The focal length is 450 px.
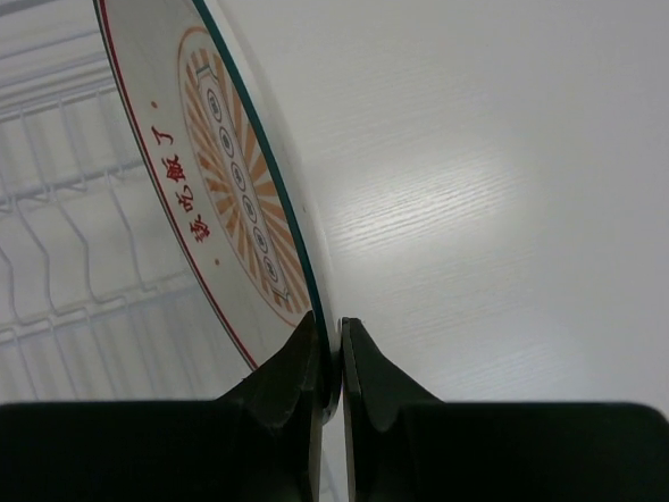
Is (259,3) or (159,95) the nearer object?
(159,95)

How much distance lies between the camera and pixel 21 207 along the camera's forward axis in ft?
1.194

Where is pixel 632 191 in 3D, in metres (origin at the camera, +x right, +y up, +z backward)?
(0.261, 0.052, -0.387)

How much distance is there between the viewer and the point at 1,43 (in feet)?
1.171

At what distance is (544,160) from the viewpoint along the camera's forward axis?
0.382 metres

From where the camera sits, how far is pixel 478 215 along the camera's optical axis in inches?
15.02

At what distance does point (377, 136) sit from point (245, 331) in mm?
210

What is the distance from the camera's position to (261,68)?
367 millimetres

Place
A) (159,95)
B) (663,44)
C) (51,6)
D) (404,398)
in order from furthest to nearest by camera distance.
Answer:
(663,44) → (51,6) → (159,95) → (404,398)

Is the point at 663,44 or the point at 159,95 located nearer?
the point at 159,95

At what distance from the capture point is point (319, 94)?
371 millimetres

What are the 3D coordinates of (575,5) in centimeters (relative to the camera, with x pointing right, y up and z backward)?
(20.3, 20.7, -37.6)

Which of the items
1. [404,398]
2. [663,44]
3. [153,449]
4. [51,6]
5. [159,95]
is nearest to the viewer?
[153,449]

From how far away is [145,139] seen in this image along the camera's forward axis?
0.233m

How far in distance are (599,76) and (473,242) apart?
0.585 ft

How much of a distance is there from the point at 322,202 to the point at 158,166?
0.158m

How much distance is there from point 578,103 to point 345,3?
21.4 cm

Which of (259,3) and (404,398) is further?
(259,3)

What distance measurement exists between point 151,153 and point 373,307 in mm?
218

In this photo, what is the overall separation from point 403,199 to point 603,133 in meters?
0.184

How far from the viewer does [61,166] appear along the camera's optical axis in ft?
1.194

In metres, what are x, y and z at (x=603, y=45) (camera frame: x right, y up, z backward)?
(0.229, 0.175, -0.379)

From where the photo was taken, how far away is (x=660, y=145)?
0.385 meters
